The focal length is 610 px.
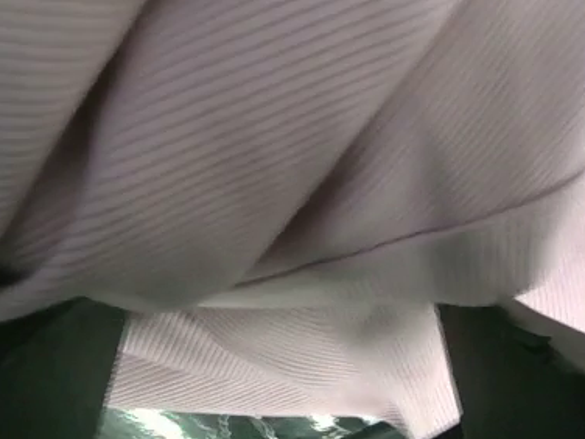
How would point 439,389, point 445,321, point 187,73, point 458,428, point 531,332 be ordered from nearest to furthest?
1. point 187,73
2. point 531,332
3. point 445,321
4. point 439,389
5. point 458,428

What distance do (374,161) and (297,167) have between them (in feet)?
0.046

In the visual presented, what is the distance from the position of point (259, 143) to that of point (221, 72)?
11mm

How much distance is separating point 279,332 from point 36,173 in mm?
81

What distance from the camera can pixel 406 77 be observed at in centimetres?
8.7

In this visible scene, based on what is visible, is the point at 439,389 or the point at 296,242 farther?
the point at 439,389

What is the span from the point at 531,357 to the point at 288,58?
5.8cm

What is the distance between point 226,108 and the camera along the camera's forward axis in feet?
0.261

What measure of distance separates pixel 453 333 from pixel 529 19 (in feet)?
0.237

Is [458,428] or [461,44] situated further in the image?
[458,428]

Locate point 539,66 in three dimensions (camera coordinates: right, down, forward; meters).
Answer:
(0.036, -0.022, 0.088)

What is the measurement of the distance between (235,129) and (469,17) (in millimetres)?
36

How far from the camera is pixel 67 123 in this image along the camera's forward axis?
0.276 feet

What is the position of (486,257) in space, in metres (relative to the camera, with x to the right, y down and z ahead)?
(0.033, 0.007, 0.105)

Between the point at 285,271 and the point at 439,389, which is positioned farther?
the point at 439,389

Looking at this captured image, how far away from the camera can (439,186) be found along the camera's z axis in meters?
0.098

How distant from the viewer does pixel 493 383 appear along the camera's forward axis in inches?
4.30

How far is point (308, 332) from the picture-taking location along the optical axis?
0.152 m

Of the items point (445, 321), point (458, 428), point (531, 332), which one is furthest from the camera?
point (458, 428)

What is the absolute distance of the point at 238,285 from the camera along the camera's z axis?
0.387 ft

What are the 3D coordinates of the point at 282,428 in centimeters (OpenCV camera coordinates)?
(-0.3, 7.0, 20.5)

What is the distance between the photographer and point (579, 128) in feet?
0.300

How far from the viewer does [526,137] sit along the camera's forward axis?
3.65 inches
